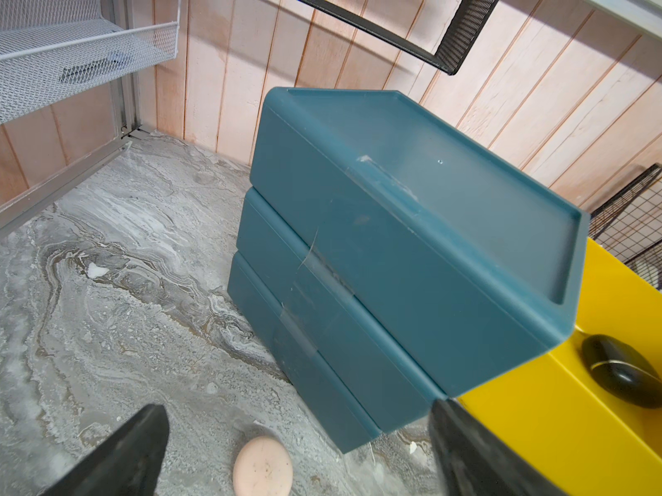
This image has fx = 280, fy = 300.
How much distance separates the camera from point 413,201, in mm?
151 mm
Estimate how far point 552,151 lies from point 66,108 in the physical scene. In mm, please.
777 mm
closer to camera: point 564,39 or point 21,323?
point 21,323
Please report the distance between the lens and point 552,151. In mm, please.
514 mm
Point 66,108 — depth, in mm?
379 mm
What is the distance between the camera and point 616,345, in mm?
237 mm
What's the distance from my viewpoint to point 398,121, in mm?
238 mm
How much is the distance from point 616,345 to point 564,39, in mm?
398 mm
